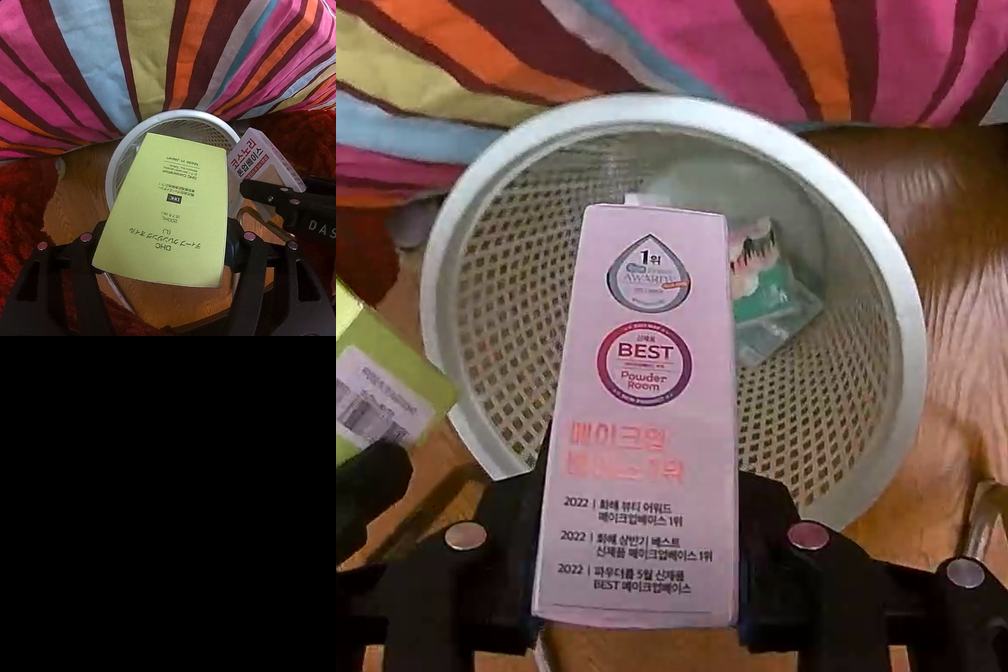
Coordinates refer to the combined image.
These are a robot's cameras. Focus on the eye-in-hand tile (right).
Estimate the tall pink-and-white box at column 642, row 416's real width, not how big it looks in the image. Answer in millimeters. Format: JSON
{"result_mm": 31}
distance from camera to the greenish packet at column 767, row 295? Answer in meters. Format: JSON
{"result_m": 0.393}
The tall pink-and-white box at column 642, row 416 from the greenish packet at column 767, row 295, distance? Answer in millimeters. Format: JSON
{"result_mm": 323}
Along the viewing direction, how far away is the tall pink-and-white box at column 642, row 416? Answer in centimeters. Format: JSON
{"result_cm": 8.7}
